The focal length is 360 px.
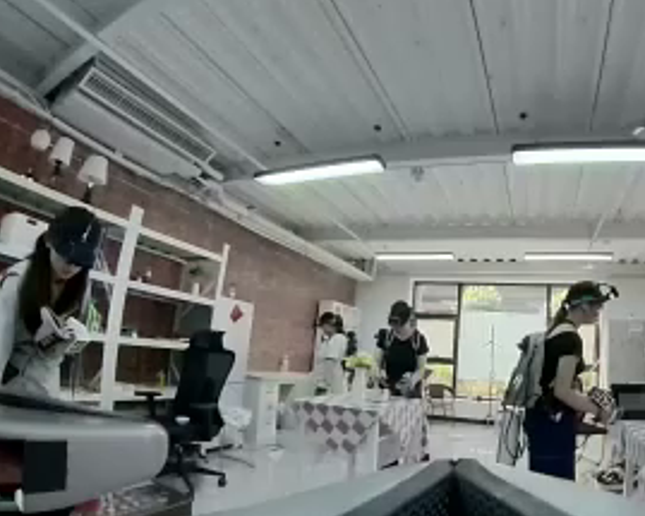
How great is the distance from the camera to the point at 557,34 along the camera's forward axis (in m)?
1.585

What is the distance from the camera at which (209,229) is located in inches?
176.65

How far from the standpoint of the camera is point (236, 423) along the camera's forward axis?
10.245ft

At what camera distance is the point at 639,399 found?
1483 millimetres

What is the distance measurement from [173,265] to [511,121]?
3.538 meters

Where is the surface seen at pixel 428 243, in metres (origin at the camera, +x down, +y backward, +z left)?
(-0.216, -4.919, -1.438)

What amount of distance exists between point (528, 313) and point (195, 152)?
447.9 cm

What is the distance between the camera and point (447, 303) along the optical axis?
4.987 m

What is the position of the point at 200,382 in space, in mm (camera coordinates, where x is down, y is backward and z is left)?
(945, -2877, 994)

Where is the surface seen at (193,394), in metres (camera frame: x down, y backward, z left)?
(1.035, -2.861, 1.059)

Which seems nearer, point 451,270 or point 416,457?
point 416,457

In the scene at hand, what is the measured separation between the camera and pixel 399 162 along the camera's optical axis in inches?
117.25

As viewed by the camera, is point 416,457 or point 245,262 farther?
point 245,262

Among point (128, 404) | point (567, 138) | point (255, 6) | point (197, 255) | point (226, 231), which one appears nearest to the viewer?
point (255, 6)

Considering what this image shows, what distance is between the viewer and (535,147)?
6.797 feet

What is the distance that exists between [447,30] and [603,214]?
2999mm

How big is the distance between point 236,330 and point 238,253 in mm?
1260

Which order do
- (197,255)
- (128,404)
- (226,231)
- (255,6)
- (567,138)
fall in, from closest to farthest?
(255,6) → (567,138) → (128,404) → (197,255) → (226,231)

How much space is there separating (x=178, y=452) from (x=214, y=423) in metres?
0.357

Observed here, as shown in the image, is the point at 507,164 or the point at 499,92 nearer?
the point at 499,92

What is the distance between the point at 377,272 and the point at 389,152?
2804 millimetres

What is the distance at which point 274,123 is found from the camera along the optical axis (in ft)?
10.695

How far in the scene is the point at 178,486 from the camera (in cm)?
243.2
